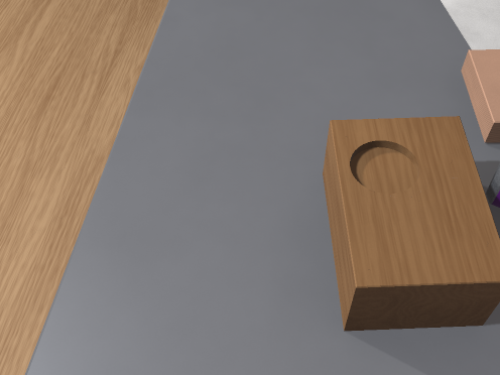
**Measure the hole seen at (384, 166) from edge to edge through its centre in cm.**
around 3 cm

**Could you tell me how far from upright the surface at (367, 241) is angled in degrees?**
around 90 degrees

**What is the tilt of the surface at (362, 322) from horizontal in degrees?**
around 90 degrees

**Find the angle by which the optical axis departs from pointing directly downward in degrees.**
around 38 degrees

